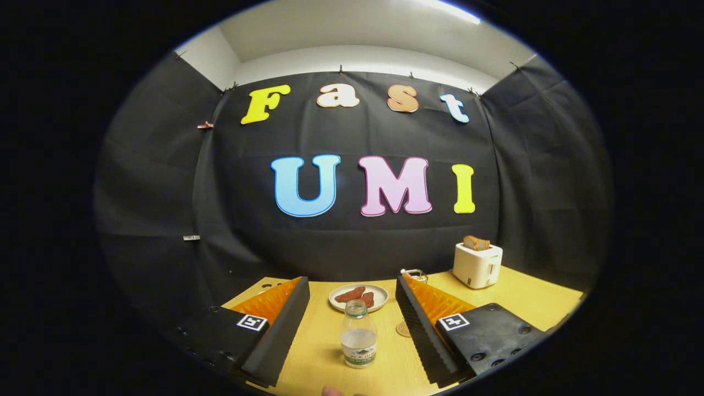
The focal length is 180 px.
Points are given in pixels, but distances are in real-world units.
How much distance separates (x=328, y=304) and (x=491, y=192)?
1.06m

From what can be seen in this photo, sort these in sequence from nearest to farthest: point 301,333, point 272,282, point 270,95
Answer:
point 301,333, point 272,282, point 270,95

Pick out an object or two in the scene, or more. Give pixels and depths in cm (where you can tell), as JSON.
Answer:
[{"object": "bottle", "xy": [358, 334], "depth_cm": 20.4}, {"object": "coaster", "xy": [404, 329]}, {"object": "table", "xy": [319, 352]}, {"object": "toaster", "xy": [477, 264], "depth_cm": 47.7}]

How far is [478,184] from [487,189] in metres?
0.08

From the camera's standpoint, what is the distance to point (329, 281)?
28.80 inches

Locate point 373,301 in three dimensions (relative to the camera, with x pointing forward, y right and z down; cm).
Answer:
(51.4, 5.1, 36.4)

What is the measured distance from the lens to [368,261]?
74.9 cm

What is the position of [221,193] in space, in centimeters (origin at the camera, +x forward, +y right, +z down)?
(71.5, -68.4, -6.6)

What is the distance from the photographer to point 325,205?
0.75 meters

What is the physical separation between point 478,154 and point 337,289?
1.09 m

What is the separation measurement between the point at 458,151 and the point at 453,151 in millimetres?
37

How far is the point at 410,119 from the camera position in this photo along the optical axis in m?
0.82

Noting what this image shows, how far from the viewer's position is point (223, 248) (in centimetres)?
70.6

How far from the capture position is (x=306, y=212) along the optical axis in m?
0.74

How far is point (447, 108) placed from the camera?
2.837ft

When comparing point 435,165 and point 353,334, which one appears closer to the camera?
point 353,334

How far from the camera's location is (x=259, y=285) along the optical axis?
0.62 meters

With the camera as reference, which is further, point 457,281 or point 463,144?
point 463,144
